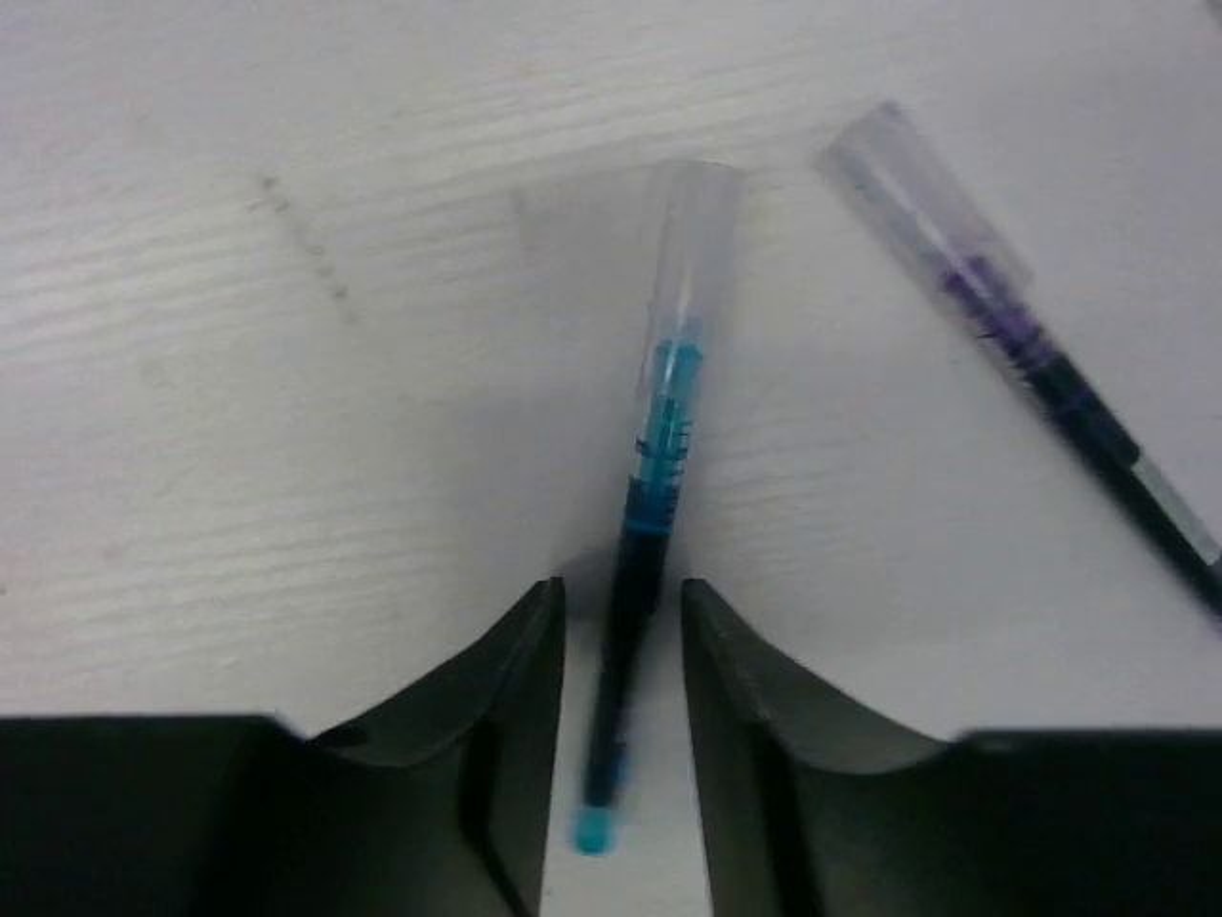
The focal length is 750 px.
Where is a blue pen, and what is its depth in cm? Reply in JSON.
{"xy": [697, 237], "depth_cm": 13.2}
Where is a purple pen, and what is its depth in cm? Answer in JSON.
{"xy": [884, 161], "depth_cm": 13.0}
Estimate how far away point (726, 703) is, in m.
0.087
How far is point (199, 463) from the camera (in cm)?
13.9
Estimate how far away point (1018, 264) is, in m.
0.137
